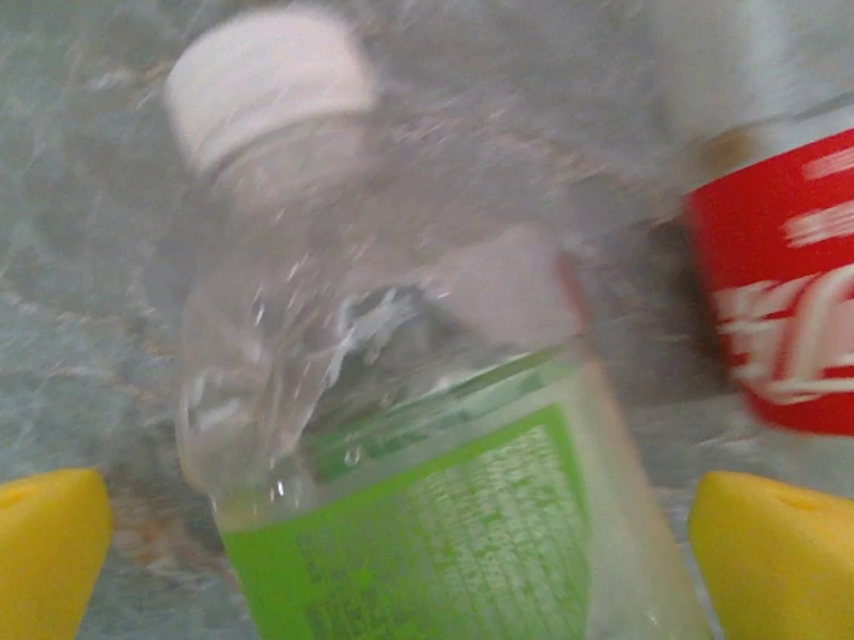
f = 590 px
Should an alarm that triggers when the red-label bottle at pixel <803, 281> is right of the gripper in the camera view stay silent?
[a] yes
[b] no
b
Suppose the red-label bottle at pixel <803, 281> is rotated so it points at the white cap at pixel <271, 77>. Does it then point right or left in the camera's view?
[a] left
[b] right
a
If I nudge the white cap at pixel <271, 77> away from the green-label bottle at pixel <411, 492>, which way does it travel in the photo, left or right?
[a] right
[b] left
b
